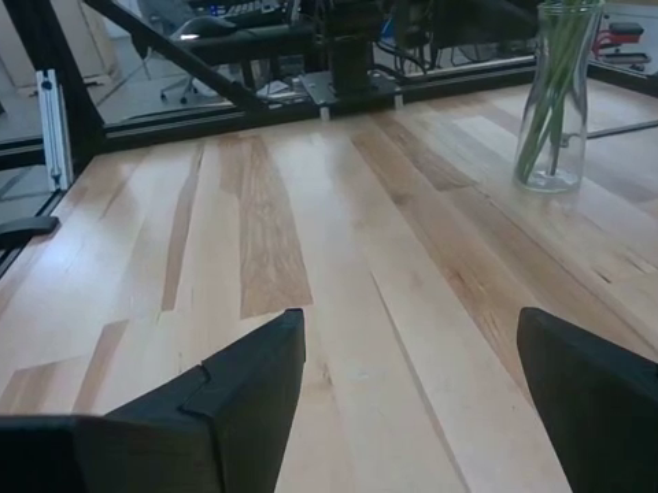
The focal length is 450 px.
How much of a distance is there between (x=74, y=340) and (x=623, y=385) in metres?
0.307

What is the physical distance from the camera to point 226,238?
37.3cm

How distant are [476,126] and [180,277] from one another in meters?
0.384

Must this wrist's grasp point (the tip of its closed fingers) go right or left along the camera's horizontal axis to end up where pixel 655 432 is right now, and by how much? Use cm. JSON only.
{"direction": "right", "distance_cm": 2.5}

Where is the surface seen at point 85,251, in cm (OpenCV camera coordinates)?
(-20.2, 0.4, 38.9)

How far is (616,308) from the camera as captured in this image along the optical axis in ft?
0.799

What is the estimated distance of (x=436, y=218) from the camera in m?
0.356

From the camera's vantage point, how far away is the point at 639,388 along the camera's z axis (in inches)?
2.43

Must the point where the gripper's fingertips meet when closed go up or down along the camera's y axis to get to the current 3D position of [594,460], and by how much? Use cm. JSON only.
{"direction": "down", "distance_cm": 1.8}

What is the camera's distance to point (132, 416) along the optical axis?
60mm

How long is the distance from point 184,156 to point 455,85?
39.6 cm

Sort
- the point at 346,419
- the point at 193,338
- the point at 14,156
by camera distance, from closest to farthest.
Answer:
the point at 346,419, the point at 193,338, the point at 14,156

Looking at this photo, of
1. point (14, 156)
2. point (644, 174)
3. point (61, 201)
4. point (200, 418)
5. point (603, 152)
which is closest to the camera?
point (200, 418)

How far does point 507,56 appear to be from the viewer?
71.7cm

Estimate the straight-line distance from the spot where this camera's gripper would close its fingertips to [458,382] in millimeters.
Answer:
129

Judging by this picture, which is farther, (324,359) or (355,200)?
(355,200)

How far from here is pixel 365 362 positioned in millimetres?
240

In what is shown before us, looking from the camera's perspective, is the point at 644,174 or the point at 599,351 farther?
the point at 644,174

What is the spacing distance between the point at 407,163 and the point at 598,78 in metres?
0.402

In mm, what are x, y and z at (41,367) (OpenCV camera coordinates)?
(-167, 71, 274)

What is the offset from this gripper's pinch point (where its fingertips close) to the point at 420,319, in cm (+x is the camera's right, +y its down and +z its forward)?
(3.4, 2.5, 15.3)

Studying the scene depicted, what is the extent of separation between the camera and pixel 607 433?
2.70 inches

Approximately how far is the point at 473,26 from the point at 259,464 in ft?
1.156

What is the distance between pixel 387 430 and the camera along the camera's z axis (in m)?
0.203

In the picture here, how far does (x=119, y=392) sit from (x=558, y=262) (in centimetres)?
27.8

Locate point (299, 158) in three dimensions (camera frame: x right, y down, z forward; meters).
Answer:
(-0.032, -0.100, 0.508)
